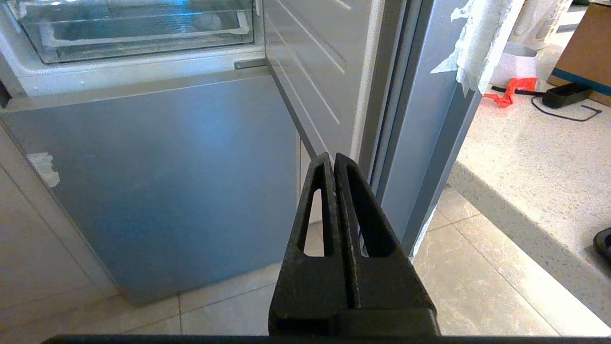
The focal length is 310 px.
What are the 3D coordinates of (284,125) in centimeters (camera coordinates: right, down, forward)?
(-6.0, -12.5, 80.8)

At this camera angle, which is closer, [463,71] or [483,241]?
[463,71]

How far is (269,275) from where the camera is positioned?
3.755ft

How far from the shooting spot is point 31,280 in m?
0.90

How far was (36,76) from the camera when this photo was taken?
596mm

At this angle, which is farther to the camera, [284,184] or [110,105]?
[284,184]

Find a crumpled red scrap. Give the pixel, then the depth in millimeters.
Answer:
(510, 91), 503 millimeters

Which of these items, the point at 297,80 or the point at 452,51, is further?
the point at 297,80

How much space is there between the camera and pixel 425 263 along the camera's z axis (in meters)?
1.22

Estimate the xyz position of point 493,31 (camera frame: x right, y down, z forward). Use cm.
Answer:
(11.7, -8.9, 19.3)

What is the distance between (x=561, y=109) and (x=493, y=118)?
13.2 cm

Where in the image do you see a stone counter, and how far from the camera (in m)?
(534,157), 0.387 m

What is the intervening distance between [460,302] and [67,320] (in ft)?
4.45

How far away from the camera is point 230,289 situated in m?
1.10

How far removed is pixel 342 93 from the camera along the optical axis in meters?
0.27

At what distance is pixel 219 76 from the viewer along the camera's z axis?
691 mm

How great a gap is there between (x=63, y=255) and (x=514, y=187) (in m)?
1.11

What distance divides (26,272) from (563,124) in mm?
1299

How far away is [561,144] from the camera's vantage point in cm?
41.1
